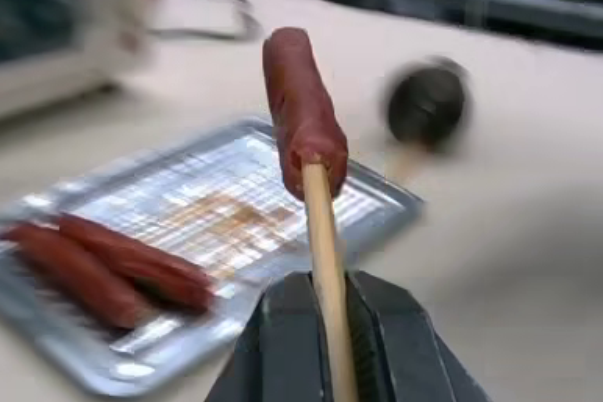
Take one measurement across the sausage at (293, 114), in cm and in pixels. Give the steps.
True span ≈ 1.5 cm
Edge pixels: (272, 119), (333, 106)
Span in the image = sqrt((333 - 272)^2 + (119 - 106)^2) = 62 px
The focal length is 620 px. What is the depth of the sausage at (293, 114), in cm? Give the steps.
Depth = focal length * true span / span in the image = 620 * 1.5 / 62 = 15.0 cm
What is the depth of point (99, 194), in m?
0.346
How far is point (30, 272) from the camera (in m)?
0.278
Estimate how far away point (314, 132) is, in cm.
13.3
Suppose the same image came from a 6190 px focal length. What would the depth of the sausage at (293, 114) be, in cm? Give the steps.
Depth = focal length * true span / span in the image = 6190 * 1.5 / 62 = 149.8 cm
